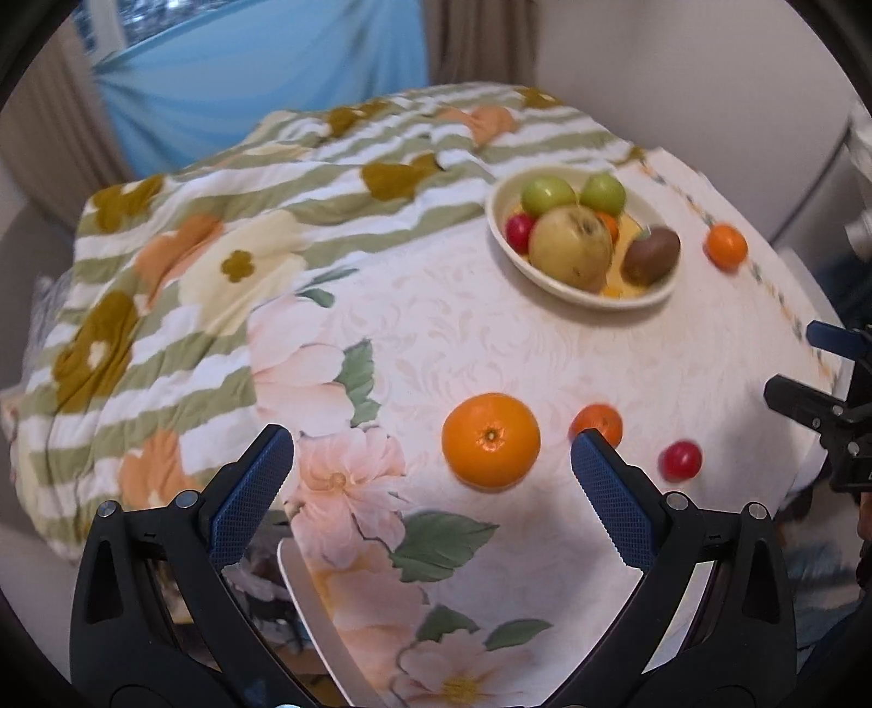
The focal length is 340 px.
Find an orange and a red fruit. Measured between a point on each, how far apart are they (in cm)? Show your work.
Orange: at (491, 441), depth ≈ 17.4 cm
Red fruit: at (682, 458), depth ≈ 17.3 cm
Gap in the image plane ≈ 14.3 cm
Depth gap = 17.4 - 17.3 = 0.1 cm
Total distance = √(gap in the image plane² + depth gap²) = √(14.3² + 0.1²) = 14.3 cm
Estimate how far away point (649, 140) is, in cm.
80.3
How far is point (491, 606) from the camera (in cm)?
15.8
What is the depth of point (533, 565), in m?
0.17
